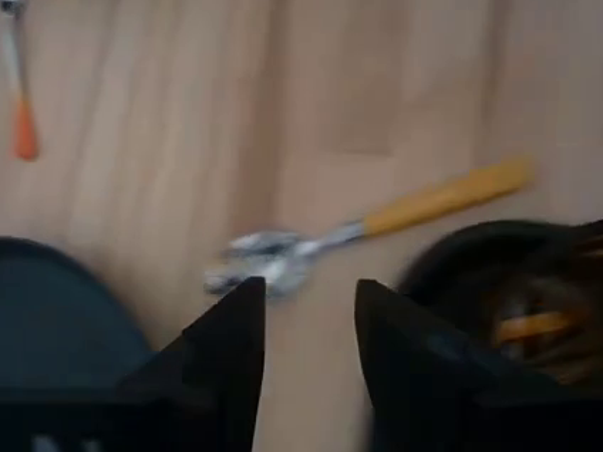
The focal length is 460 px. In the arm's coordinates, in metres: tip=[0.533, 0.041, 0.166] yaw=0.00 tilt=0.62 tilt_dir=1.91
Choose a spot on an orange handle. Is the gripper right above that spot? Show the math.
Orange handle: at (24, 128)
Going straight down, the gripper lands at: (359, 321)
Offset right in the picture ≈ -0.232 m
Offset up in the picture ≈ 0.137 m
Picture right, in the arm's axes = (cos(yaw), sin(yaw)) = (cos(0.00), sin(0.00)) = (1.000, 0.000)
Picture up, in the arm's axes = (-sin(yaw), cos(yaw)) = (0.000, 1.000)
Move = offset right × picture right + offset up × picture up = -0.232 × (1.000, 0.000) + 0.137 × (0.000, 1.000) = (-0.232, 0.137) m
New position = tip + move = (0.533, 0.041) + (-0.232, 0.137) = (0.301, 0.178) m
Distance to move = √((-0.232)² + 0.137²) = 0.269 m
Lined up (within 0.02 m)? 0.269 ≥ 0.02, so no
